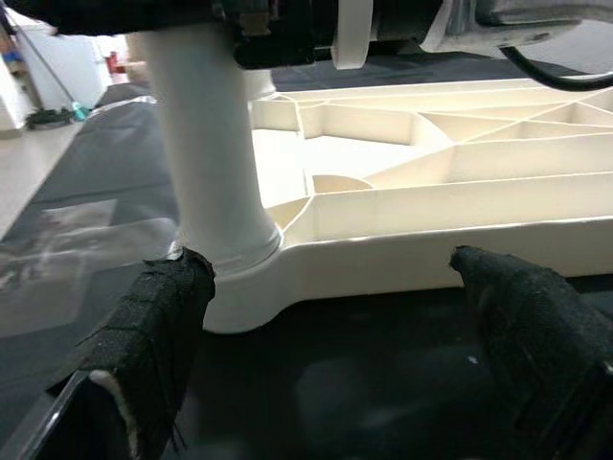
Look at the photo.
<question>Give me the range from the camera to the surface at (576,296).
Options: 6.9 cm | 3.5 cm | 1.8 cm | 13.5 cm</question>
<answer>6.9 cm</answer>
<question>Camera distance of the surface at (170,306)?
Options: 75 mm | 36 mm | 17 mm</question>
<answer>75 mm</answer>
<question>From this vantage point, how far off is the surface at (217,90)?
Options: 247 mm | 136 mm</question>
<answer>136 mm</answer>
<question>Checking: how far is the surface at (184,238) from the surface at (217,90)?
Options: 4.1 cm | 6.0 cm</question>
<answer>6.0 cm</answer>
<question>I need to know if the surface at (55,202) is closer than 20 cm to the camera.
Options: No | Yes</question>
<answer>No</answer>
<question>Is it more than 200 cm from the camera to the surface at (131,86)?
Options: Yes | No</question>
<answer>No</answer>
